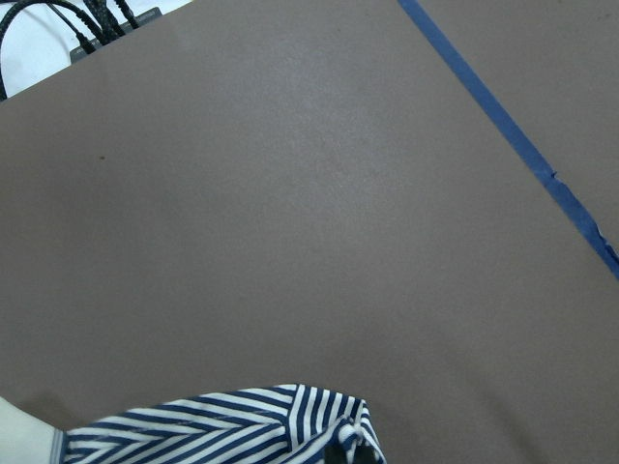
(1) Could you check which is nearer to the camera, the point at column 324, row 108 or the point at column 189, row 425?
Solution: the point at column 189, row 425
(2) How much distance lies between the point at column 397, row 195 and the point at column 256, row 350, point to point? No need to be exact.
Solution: approximately 113 millimetres
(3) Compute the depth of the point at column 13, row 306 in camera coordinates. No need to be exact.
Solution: approximately 252 millimetres
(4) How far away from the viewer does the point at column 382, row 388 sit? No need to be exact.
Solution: approximately 220 millimetres
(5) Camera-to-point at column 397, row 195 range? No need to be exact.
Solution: approximately 249 millimetres
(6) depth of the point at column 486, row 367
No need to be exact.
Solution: approximately 218 millimetres
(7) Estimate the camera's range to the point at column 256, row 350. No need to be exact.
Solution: approximately 231 millimetres
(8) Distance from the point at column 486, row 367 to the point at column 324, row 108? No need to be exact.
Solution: approximately 169 millimetres
